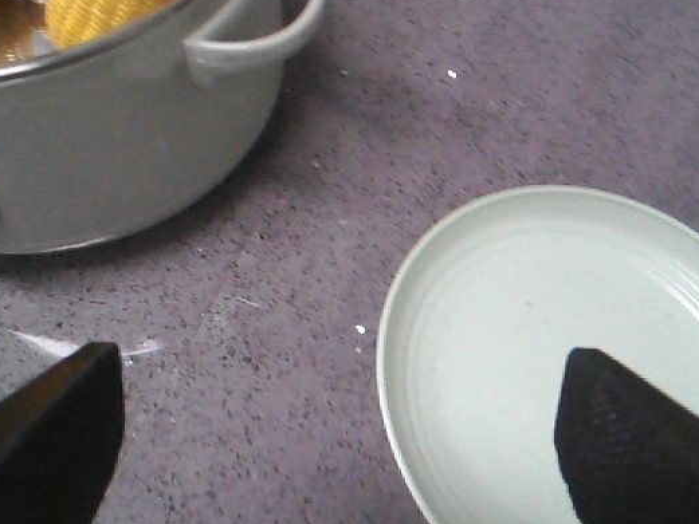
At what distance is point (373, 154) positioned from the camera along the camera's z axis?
383 mm

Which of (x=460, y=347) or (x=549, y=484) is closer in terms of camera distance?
(x=549, y=484)

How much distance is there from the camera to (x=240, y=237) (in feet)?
1.15

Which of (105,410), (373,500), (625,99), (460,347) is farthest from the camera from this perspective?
(625,99)

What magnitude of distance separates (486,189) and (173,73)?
19.5 centimetres

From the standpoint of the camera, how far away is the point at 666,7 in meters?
0.46

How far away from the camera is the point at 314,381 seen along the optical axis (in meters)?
0.32

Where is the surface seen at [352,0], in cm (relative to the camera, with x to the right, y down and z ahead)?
(0.2, -17.6, 44.1)

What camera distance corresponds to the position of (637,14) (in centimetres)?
45.6

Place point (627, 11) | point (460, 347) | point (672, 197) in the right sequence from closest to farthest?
point (460, 347) < point (672, 197) < point (627, 11)

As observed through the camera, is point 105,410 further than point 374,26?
No

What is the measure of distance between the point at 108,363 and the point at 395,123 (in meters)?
0.31

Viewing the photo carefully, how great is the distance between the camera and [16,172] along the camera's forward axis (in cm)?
25.2

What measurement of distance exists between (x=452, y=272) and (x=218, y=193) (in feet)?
0.44

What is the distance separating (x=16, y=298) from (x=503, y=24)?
13.31 inches

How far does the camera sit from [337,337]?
330 millimetres

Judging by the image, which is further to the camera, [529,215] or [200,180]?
[529,215]

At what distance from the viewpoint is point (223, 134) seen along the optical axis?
0.31 m

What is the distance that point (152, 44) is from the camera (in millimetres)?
236

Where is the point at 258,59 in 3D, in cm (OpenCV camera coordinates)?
(-3.5, -7.7, 25.0)

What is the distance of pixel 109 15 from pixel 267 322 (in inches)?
6.16

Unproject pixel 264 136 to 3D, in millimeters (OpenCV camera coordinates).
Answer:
(-49, -73, 383)

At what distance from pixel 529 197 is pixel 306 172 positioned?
0.12 m
